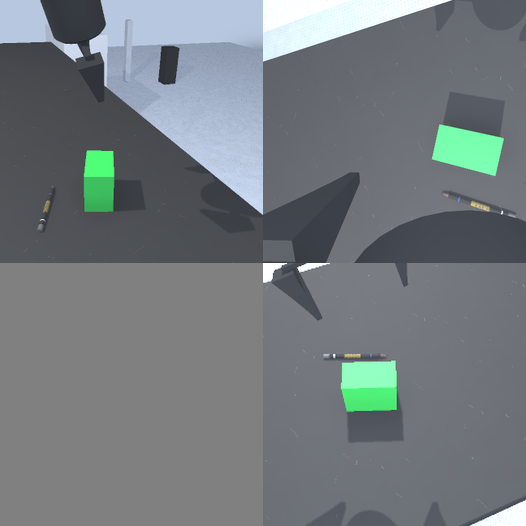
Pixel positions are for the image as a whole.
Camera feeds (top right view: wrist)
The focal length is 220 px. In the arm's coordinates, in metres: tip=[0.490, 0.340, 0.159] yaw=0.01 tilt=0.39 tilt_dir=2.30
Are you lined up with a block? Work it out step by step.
Block: pixel (467, 149)
Spot straight below the gripper: (463, 155)
Error right in the picture ≈ 0.005 m
Error up in the picture ≈ 0.008 m
Picture right, in the arm's axes = (cos(yaw), sin(yaw)) = (cos(0.01), sin(0.01)) = (1.000, 0.010)
Picture up, in the arm's axes = (-sin(yaw), cos(yaw)) = (-0.010, 1.000)
Move = error right × picture right + error up × picture up = 0.005 × (1.000, 0.010) + 0.008 × (-0.010, 1.000) = (0.005, 0.008) m
Goal = tip + move = (0.490, 0.340) + (0.005, 0.008) = (0.495, 0.348) m
Distance to move = √(0.005² + 0.008²) = 0.009 m
Lined up (within 0.02 m)? 0.009 < 0.02, so yes
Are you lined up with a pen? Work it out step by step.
Pen: pixel (477, 204)
Spot straight below the gripper: (463, 155)
Error right in the picture ≈ 0.015 m
Error up in the picture ≈ -0.081 m
Picture right, in the arm's axes = (cos(yaw), sin(yaw)) = (cos(0.01), sin(0.01)) = (1.000, 0.010)
Picture up, in the arm's axes = (-sin(yaw), cos(yaw)) = (-0.010, 1.000)
Move = error right × picture right + error up × picture up = 0.015 × (1.000, 0.010) + (-0.081) × (-0.010, 1.000) = (0.016, -0.081) m
Goal = tip + move = (0.490, 0.340) + (0.016, -0.081) = (0.506, 0.259) m
Distance to move = √(0.016² + (-0.081)²) = 0.083 m
Lined up (within 0.02 m)? 0.083 ≥ 0.02, so no
